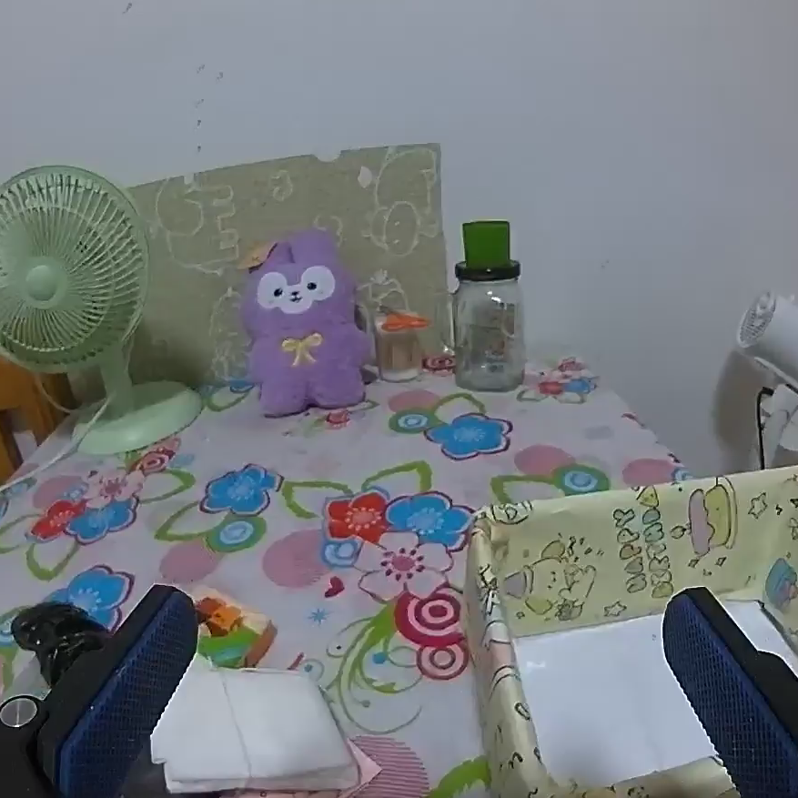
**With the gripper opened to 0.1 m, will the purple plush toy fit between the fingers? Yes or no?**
no

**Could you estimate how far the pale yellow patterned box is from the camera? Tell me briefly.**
0.277 m.

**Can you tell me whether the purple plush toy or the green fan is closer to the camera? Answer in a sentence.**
The green fan is closest.

